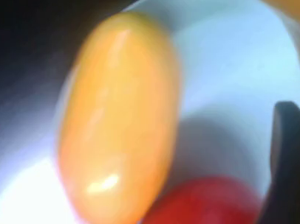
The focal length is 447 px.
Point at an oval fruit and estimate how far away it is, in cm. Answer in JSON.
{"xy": [116, 114], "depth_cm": 20.9}
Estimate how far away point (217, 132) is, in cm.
27.8
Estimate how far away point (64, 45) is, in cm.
24.6
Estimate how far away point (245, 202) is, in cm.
24.1
